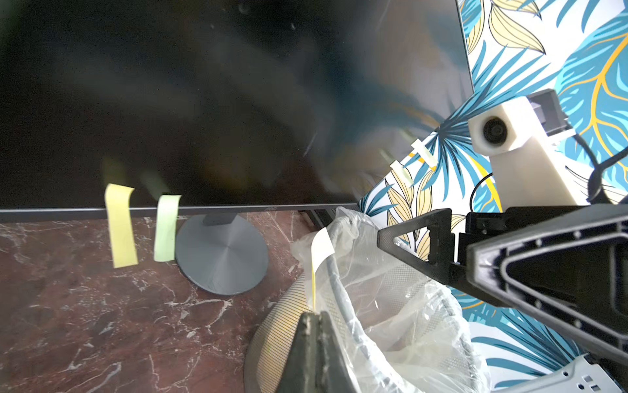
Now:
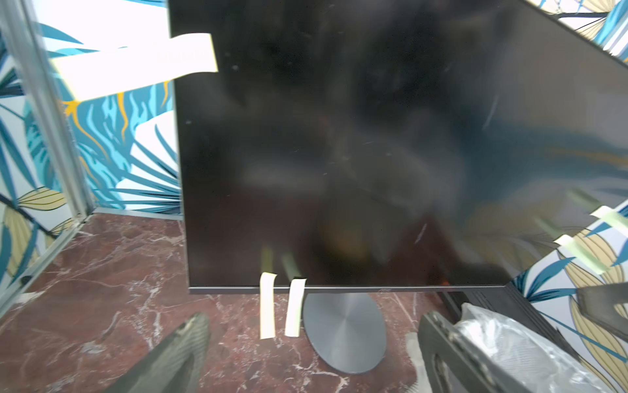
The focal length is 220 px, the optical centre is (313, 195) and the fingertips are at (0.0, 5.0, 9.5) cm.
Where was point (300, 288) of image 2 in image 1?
[172, 208]
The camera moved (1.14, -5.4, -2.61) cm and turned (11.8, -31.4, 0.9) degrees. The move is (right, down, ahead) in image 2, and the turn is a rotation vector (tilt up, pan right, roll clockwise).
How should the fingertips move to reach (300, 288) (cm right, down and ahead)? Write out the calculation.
Same point in image 1: (172, 208)
Lens distortion: small, but non-square pixels can throw off triangulation
Estimated depth ≈ 32.0 cm
Right of the camera ≈ -1.9 cm
Down from the camera ≈ 12.7 cm
Offset = (right, down, depth) − fingertips = (-1.9, 12.7, 32.0) − (0.0, 5.0, 9.5) = (-1.9, 7.7, 22.5) cm
Would closing now pinch that exact spot? no
